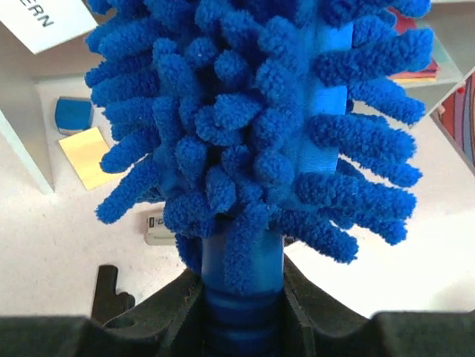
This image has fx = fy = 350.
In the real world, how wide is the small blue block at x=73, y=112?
45 millimeters

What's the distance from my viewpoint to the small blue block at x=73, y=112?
458 millimeters

